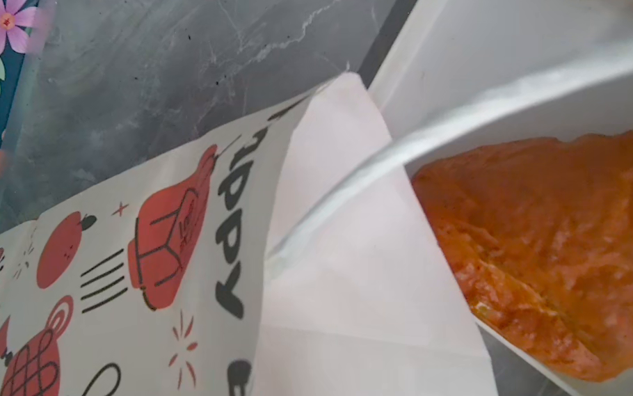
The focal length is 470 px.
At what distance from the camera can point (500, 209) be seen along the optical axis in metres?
0.19

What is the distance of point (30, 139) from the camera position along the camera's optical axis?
1.140 ft

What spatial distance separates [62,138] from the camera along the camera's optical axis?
33.4 cm

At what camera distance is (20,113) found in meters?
0.35

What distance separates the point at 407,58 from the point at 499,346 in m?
0.14

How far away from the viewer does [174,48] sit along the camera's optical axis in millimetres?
284

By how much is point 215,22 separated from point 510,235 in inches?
7.49

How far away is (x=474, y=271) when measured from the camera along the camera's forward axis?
8.42 inches

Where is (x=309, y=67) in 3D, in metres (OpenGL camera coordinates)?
(-0.006, 0.066, -0.255)

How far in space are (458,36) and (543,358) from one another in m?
0.14

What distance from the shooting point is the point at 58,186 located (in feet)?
1.13

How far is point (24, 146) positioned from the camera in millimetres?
352

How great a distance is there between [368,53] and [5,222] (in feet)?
1.10

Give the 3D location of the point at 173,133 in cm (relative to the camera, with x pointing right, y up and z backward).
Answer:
(-9.5, 3.9, -29.4)

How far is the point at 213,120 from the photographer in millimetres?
284

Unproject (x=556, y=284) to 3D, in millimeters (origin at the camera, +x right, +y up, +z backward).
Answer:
(86, -30, -188)

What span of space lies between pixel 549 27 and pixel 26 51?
0.36m

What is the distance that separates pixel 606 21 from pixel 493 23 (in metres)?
0.04

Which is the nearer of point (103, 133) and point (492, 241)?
point (492, 241)
